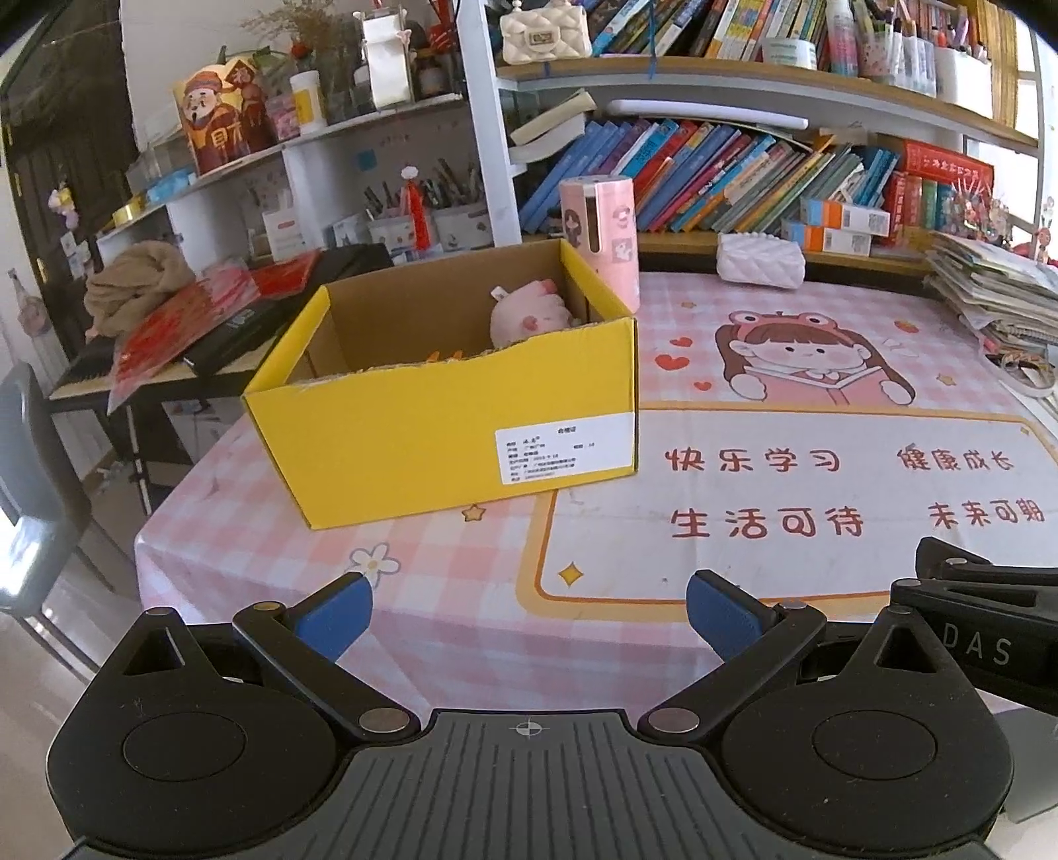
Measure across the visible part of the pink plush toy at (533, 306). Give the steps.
Physical size: about 6.7 cm
Endpoints: (489, 320), (562, 298)
Size in pixels = sqrt((562 - 489)^2 + (320 - 298)^2) = 76 px
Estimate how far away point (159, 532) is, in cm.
35.1
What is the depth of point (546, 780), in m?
0.050
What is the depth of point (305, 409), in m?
0.270
